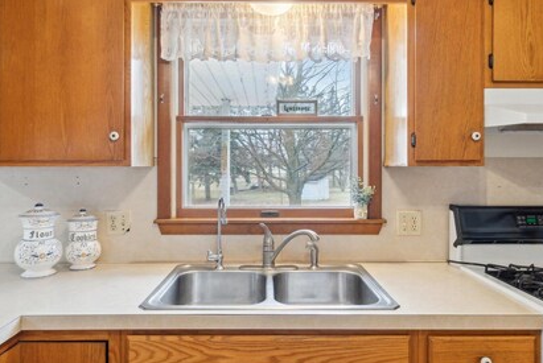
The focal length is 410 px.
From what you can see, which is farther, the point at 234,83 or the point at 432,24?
the point at 234,83

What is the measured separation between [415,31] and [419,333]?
3.74ft

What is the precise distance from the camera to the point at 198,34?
187 cm

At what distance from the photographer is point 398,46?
1.81 metres

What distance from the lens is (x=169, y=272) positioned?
1.78 meters

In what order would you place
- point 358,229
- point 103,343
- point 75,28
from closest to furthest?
point 103,343
point 75,28
point 358,229

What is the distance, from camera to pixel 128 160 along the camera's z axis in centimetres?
167

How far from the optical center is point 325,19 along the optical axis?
1859mm

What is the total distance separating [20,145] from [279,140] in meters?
1.12

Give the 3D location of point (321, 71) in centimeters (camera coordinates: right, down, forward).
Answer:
(25, -55, 203)

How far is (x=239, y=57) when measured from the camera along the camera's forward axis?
186 centimetres

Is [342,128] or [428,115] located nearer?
[428,115]

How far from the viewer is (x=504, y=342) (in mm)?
1294

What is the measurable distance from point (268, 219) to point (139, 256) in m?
0.63

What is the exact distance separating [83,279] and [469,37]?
1831mm

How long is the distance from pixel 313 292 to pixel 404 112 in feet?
2.86

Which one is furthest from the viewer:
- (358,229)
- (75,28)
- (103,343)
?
(358,229)

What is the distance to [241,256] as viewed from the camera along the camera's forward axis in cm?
195

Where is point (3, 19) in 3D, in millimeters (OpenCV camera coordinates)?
(-1050, -638, 1605)

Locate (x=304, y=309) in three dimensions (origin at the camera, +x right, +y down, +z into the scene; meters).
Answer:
(0.11, 0.41, 1.33)

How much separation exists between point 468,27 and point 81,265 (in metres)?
1.90

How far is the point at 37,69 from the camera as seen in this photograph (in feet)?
5.30

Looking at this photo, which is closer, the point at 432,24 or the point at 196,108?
the point at 432,24
